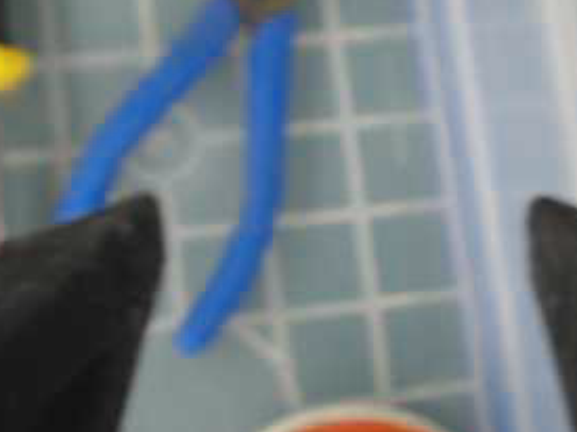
From the camera, how far is the surface at (347, 353)? No need to be exact. Reply in plain English.
That's 0.36 meters.
Between the surface at (500, 305) and the surface at (135, 321), how far is it? No need to be exact. Reply in plain English.
I'd say 0.23 meters.
Can you tell me whether the surface at (301, 103) or the surface at (135, 321) is closer to the camera? Reply in plain English.
The closer one is the surface at (135, 321).
How far off is the surface at (424, 430) from the surface at (533, 154)? No need to be exact. Reply in plain English.
About 0.08 meters, straight-line.
what is distance of the surface at (533, 154) to the camera
No need to be exact. Reply in plain English.
0.37 meters or so.
How much distance separates the camera from the surface at (500, 305)? No need to be exact. Reply in plain English.
0.36 meters, roughly.
